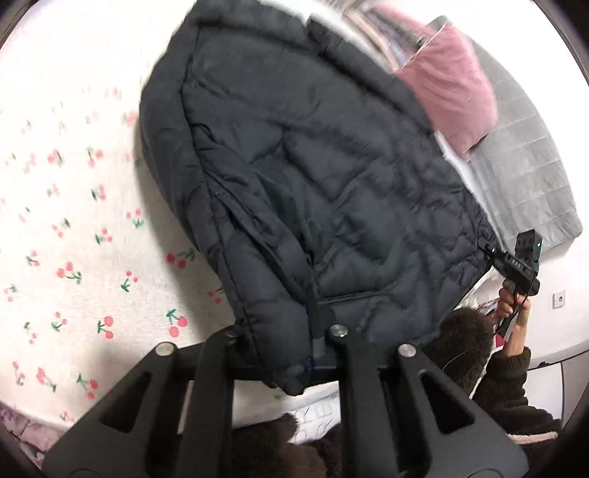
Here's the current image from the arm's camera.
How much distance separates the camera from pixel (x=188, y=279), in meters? From where the picture was taken, pixel (x=188, y=279) is about 0.125 m away.
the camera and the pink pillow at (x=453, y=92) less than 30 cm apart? No.
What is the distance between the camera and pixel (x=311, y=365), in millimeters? The distance between the lens and pixel (x=311, y=365) is 68 mm.
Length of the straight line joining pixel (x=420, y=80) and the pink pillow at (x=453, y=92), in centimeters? Between pixel (x=420, y=80) and the pink pillow at (x=453, y=92), the distance is 13.8 cm.
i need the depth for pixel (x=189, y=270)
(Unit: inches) Pixel (x=189, y=270) lies at roughly 5.0 in from the camera.
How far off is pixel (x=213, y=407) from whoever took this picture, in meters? In this image, the depth of pixel (x=213, y=407) is roughly 0.044 m.
